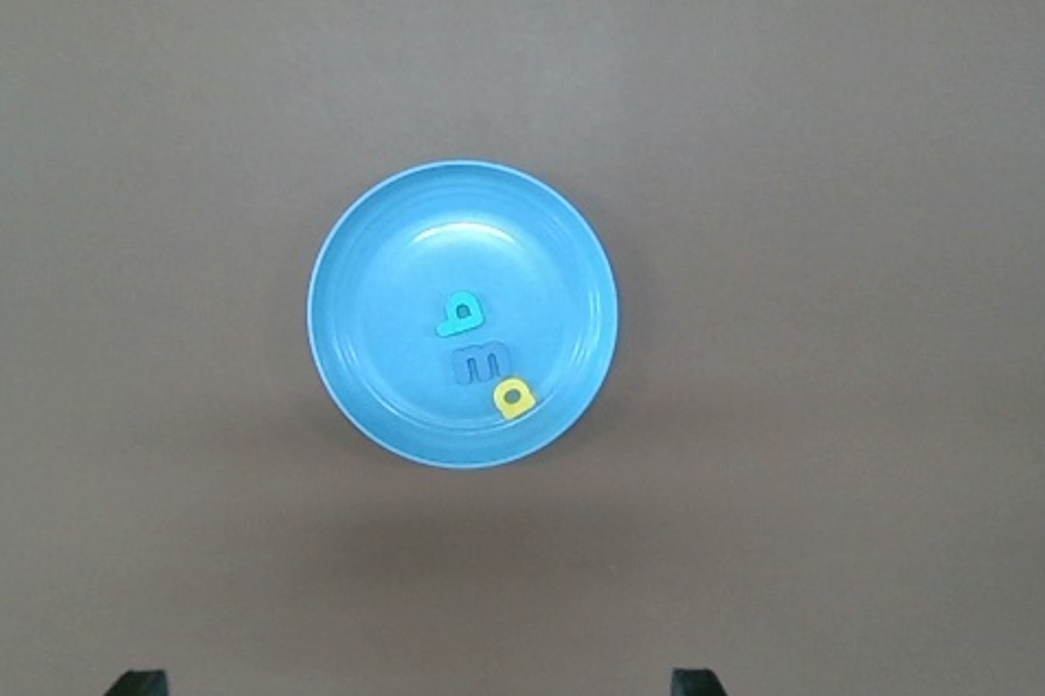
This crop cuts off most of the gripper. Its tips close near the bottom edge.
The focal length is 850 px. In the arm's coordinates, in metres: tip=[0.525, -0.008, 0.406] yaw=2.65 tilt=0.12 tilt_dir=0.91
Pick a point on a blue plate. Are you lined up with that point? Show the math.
Blue plate: pixel (405, 247)
Going straight down, the gripper lands at: (473, 337)
Error right in the picture ≈ -0.043 m
Error up in the picture ≈ 0.060 m
Picture right, in the arm's axes = (cos(yaw), sin(yaw)) = (cos(2.65), sin(2.65)) = (-0.882, 0.472)
Picture up, in the arm's axes = (-sin(yaw), cos(yaw)) = (-0.472, -0.882)
Move = error right × picture right + error up × picture up = -0.043 × (-0.882, 0.472) + 0.060 × (-0.472, -0.882) = (0.010, -0.073) m
Target = tip + move = (0.525, -0.008) + (0.010, -0.073) = (0.535, -0.081) m
Length of the move = √(0.010² + (-0.073)²) = 0.074 m
Lined up (within 0.02 m)? 0.074 ≥ 0.02, so no
